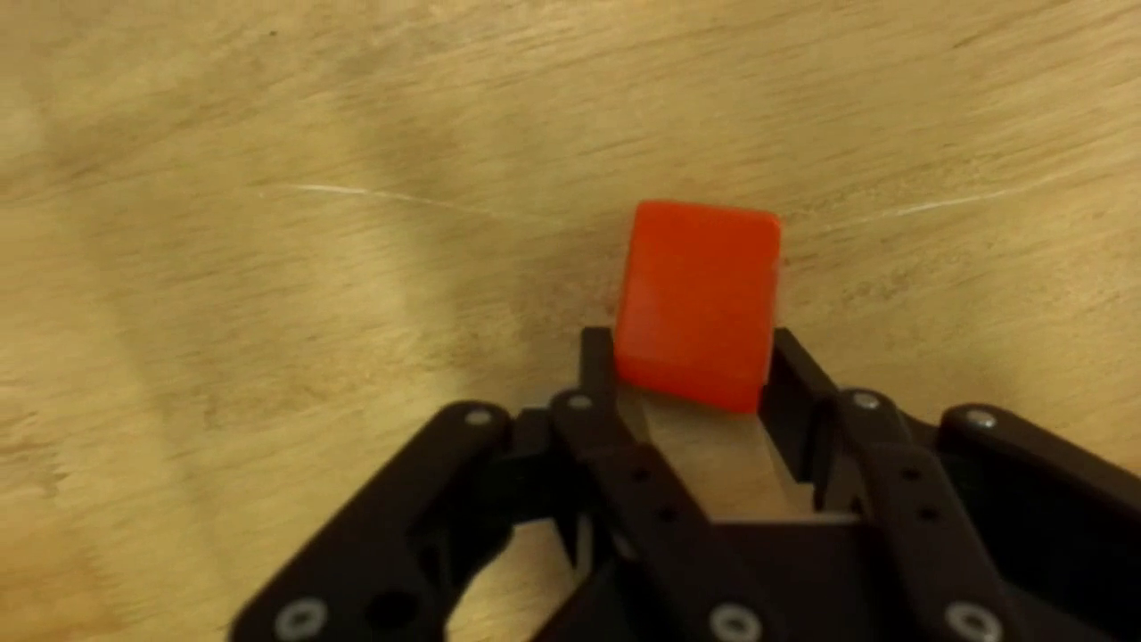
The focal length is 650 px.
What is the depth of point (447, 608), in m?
0.089
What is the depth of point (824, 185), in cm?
16.3
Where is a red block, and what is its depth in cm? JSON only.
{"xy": [700, 285], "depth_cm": 13.9}
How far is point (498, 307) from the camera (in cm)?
17.2
